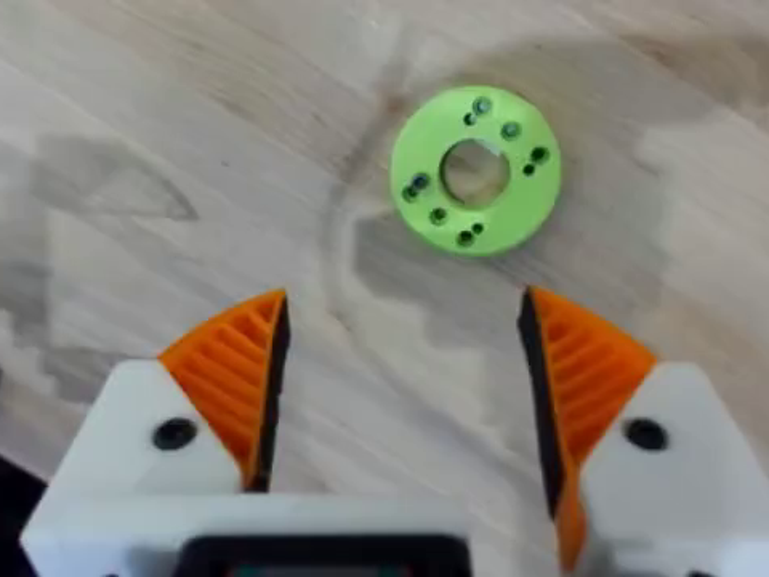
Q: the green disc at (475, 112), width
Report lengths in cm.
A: Around 8.7 centimetres, I'd say.
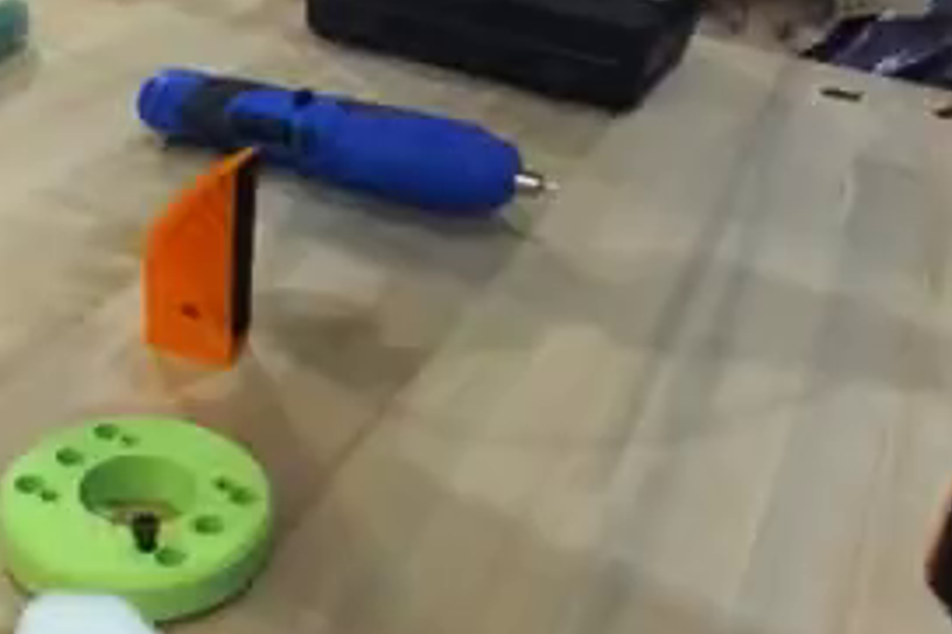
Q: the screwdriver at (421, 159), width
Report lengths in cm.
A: Around 4.1 centimetres, I'd say.
